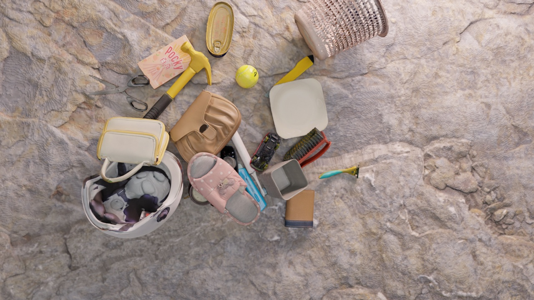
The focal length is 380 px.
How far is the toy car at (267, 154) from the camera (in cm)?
111.4
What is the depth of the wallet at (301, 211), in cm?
114.9
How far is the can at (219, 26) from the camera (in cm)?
107.8
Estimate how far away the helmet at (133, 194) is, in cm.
101.2
